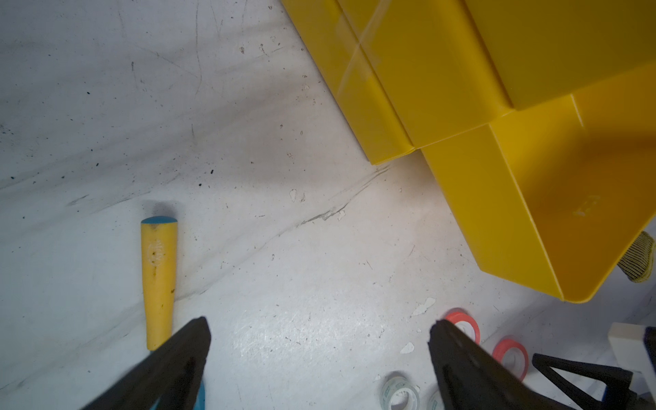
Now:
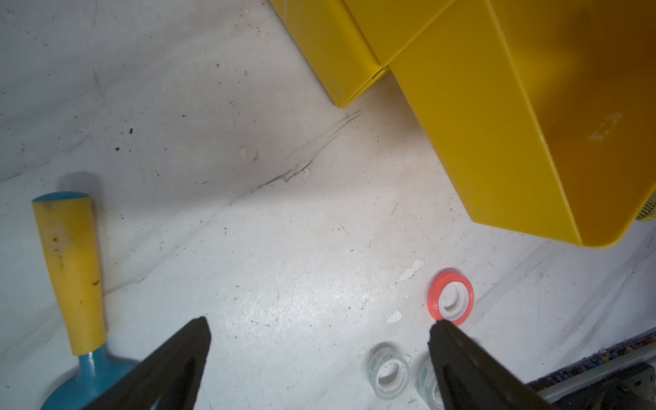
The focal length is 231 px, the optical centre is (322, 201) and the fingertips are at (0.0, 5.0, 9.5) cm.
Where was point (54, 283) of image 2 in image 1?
[145, 288]
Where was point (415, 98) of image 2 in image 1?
[440, 174]
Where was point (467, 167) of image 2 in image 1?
[477, 229]
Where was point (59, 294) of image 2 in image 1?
[147, 297]
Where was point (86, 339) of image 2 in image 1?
[160, 336]
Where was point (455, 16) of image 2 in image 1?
[472, 136]
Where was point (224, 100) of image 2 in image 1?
[283, 152]
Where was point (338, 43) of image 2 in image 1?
[381, 126]
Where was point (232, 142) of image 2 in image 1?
[286, 185]
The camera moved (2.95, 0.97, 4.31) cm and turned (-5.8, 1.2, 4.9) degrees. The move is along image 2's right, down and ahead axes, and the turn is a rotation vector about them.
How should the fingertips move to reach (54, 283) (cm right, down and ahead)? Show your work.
Same point in image 1: (145, 288)
Lens distortion: small
Without the rotation = (145, 288) rotated by (5.8, -1.2, -4.9) degrees = (151, 278)
Shift in x = 151 - 54 = 97 px
Pixels from centre = 151 - 322 = -171 px
Depth = (focal length · move right - pixels from centre · move ahead) / shift = (231 · 2.95 - (-171) · 4.31) / 97 = (681.45 - (-737.01)) / 97 = 1418.46 / 97 = 14.6 cm
Right of the camera ≈ -17.0 cm
Down from the camera ≈ 4.9 cm
Offset = (right, down, depth) - fingertips = (-17.0, 4.9, 14.6) - (0.0, 5.0, 9.5) = (-17.0, -0.1, 5.1) cm
Is that point where the fingertips would close? no
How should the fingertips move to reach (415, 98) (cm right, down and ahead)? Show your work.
Same point in image 1: (440, 174)
Lens distortion: small, but non-square pixels can throw off triangulation
Depth by eye ≈ 12.9 cm
Right of the camera ≈ 5.2 cm
Down from the camera ≈ -5.4 cm
Offset = (right, down, depth) - fingertips = (5.2, -5.4, 12.9) - (0.0, 5.0, 9.5) = (5.2, -10.4, 3.4) cm
Is that point where the fingertips would close? no
